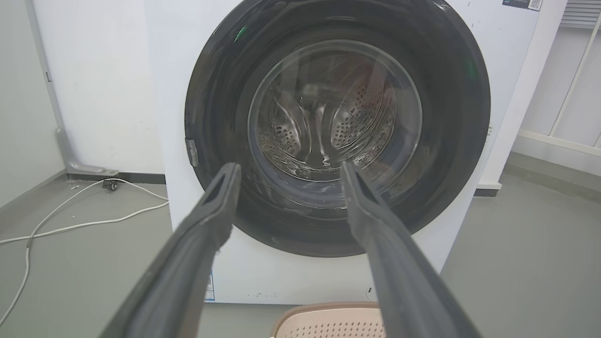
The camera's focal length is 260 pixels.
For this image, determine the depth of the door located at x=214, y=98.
0.388 m
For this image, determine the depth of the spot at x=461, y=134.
0.421 m
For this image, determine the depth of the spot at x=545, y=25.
0.911 m
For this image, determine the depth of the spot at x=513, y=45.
0.392 m
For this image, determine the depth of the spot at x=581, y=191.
1.300 m
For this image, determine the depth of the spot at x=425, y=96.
0.412 m
